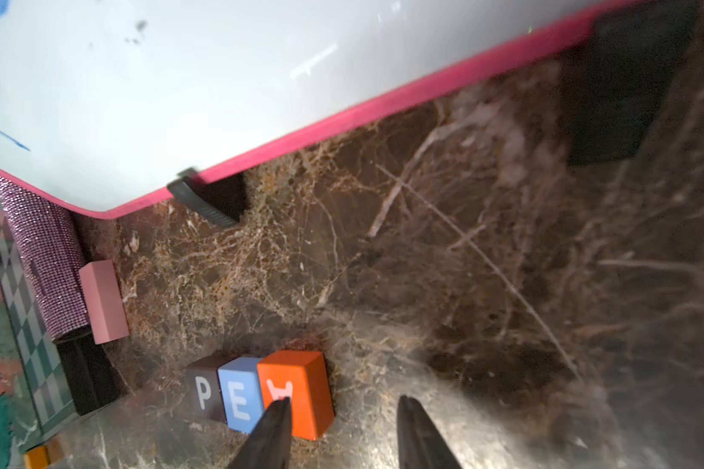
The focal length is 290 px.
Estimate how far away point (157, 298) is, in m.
0.20
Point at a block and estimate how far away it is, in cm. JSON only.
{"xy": [290, 371], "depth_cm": 12.2}
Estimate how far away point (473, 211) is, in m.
0.09
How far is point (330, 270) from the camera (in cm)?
12.5
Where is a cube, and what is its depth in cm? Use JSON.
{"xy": [203, 370], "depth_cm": 15.8}
